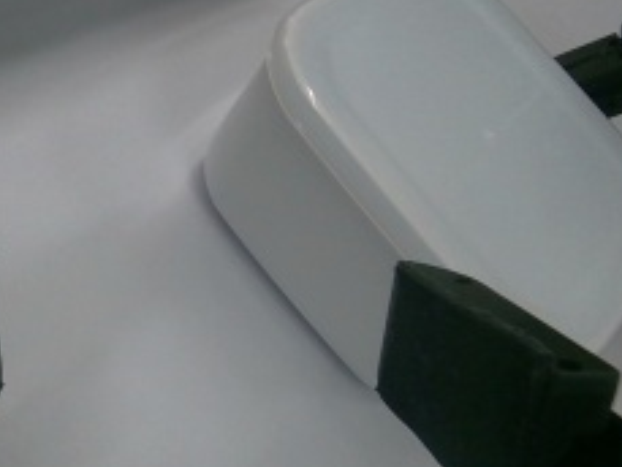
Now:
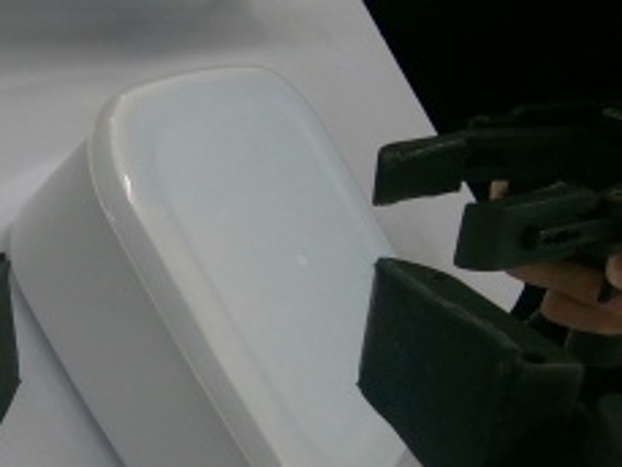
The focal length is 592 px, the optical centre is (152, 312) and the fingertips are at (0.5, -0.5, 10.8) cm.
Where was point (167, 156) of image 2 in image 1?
[341, 61]
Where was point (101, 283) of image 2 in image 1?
[295, 188]
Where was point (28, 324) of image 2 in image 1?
[226, 239]
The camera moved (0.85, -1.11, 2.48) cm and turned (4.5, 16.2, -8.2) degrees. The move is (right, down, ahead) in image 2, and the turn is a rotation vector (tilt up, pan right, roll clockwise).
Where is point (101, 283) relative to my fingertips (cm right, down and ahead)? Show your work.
Match in image 1: (295, 188)
Lens distortion: small
Corrected for the turn = (295, 188) rotated by (-4.5, -16.2, 8.2) degrees = (137, 248)
Parallax in x = 137 − 101 = 36 px
Pixels from centre = 137 − 152 = -15 px
Depth = (focal length × move right − pixels from centre × move ahead) / parallax = (592 × 0.85 − (-15) × 2.48) / 36 = (503.2 − (-37.2)) / 36 = 540.4 / 36 = 15.0 cm
Right of the camera = (x − centre x) × depth / focal length = (101 − 152) × 15.0 / 592 = -1.3 cm
Down from the camera = (y − centre y) × depth / focal length = (283 − 312) × 15.0 / 592 = -0.7 cm
From the fingertips = (right, down, depth) − fingertips = (-1.3, -0.7, 15.0) − (0.5, -0.5, 10.8) = (-1.8, -0.2, 4.2) cm
Between the fingers? no
